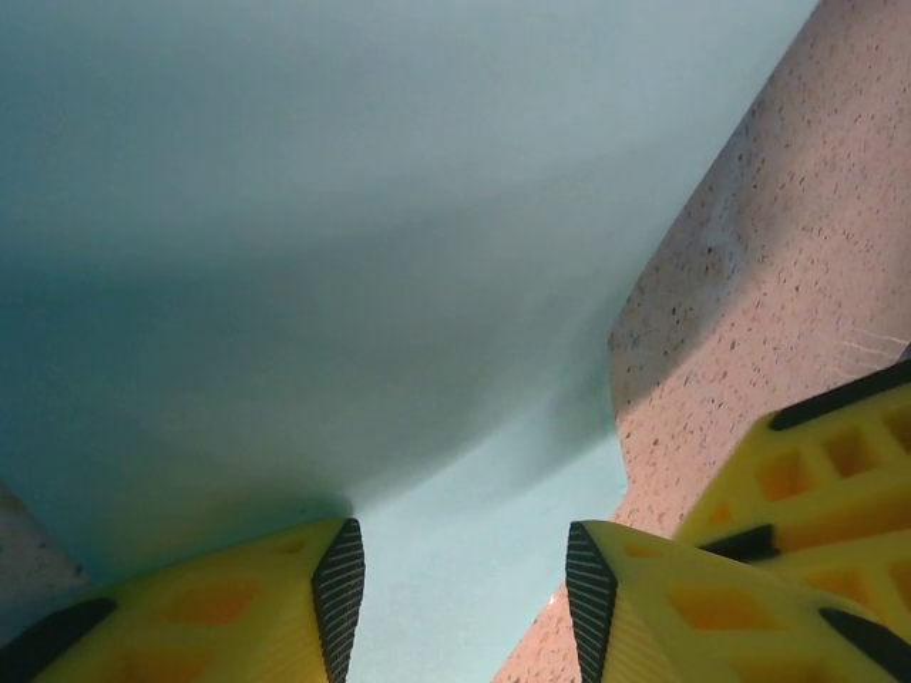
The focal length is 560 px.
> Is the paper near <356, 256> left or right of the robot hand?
left
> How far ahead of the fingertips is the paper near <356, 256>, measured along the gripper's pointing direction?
0.8 cm
